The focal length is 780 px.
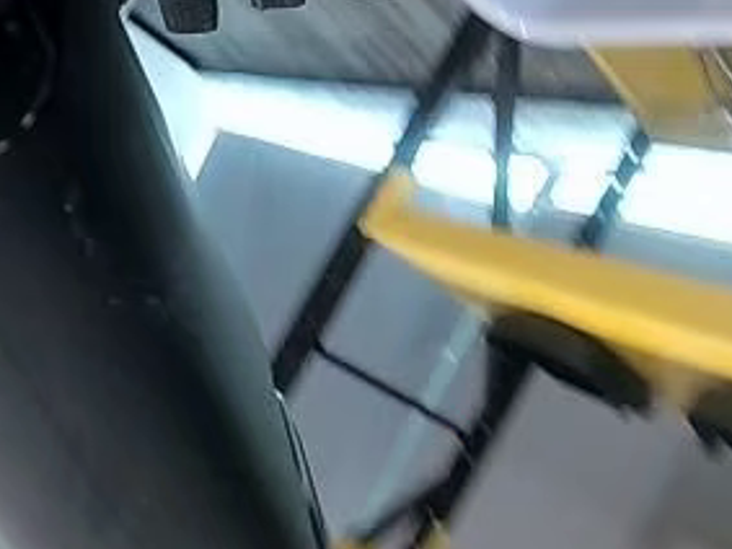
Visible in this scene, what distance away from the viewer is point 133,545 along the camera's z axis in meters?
0.066

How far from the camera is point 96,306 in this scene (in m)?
0.052

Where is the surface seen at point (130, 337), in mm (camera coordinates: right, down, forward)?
(-17, 5, 55)

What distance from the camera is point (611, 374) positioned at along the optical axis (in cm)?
93.9

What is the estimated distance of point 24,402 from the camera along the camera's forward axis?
5.3cm

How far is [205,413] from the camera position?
60mm

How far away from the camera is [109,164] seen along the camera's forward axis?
0.055 metres

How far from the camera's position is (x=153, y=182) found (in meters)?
0.058

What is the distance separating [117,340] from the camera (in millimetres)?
55

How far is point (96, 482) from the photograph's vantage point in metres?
0.059
